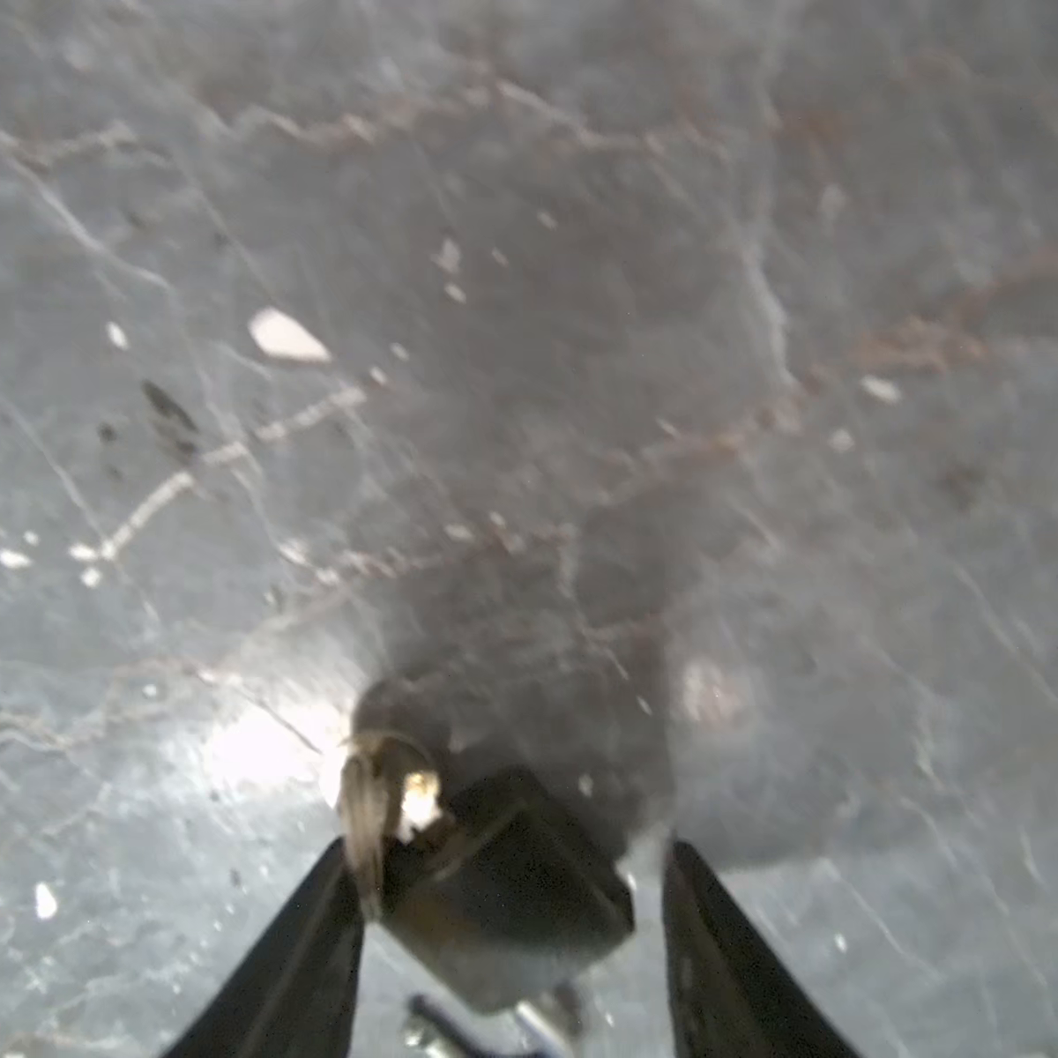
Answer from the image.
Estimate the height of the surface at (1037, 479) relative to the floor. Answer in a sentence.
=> Measured up from the floor, the surface at (1037, 479) is at 0.0 cm.
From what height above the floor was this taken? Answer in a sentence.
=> The lens's height over the floor is 7.8 cm.
